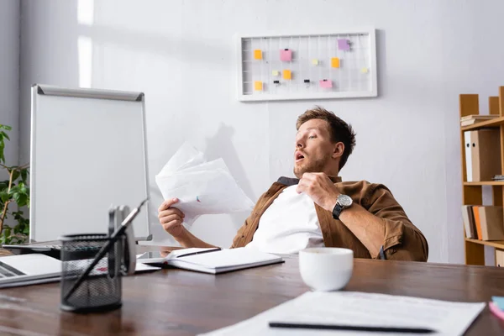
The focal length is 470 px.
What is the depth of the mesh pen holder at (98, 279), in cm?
67.9
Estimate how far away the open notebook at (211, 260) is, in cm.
109.0
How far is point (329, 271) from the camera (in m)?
0.746
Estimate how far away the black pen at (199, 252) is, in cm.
118.0
